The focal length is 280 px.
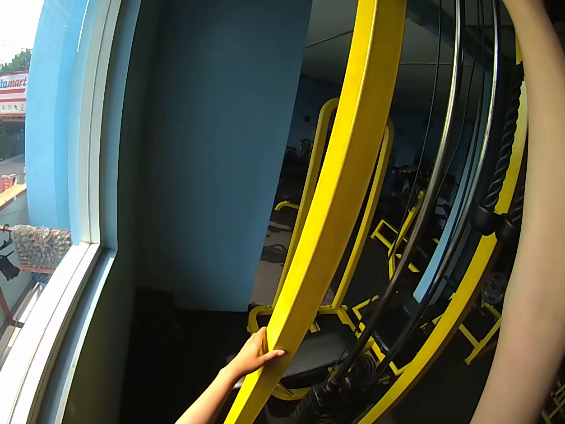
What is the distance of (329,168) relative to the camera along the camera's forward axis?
1.416 ft

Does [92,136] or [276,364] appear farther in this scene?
[92,136]

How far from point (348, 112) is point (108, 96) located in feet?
3.097

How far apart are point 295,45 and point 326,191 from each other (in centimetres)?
141.2

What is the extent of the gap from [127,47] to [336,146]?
0.954 meters

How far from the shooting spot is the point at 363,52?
35.2 cm

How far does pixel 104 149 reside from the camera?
935 millimetres

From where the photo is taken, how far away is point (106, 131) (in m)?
0.912

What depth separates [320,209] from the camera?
0.439 metres

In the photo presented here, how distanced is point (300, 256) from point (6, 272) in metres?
1.707

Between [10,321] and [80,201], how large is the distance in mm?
1249

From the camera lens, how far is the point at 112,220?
3.479 ft

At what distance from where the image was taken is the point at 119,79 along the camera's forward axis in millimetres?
856

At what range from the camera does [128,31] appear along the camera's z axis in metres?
0.805

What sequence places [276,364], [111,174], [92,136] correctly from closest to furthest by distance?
1. [276,364]
2. [92,136]
3. [111,174]

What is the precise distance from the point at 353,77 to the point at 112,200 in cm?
107.0

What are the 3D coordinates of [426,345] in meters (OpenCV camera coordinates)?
(0.535, 0.456, 0.811)

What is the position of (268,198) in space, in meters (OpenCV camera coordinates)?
(-0.097, -0.094, 1.890)

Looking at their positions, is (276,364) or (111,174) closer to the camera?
(276,364)

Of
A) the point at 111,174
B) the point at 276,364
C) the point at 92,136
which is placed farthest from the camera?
the point at 111,174

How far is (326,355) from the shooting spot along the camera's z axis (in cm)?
133.5

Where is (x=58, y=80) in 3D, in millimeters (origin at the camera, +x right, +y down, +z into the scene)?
(-1262, -806, 1100)
